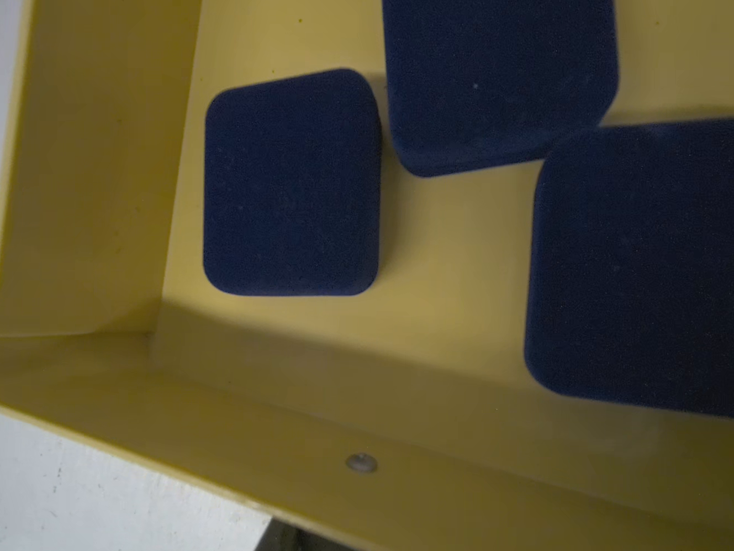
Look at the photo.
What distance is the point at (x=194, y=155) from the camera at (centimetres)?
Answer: The camera is 13.8 cm from the point at (x=194, y=155).
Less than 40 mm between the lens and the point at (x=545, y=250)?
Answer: No
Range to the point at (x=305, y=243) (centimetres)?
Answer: I'd say 10.5 cm.
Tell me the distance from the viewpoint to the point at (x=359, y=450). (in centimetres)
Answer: Maybe 10.0 cm.
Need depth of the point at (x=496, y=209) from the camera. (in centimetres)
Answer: Maybe 11.5 cm.
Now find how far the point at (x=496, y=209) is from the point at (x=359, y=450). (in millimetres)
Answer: Approximately 76 mm.
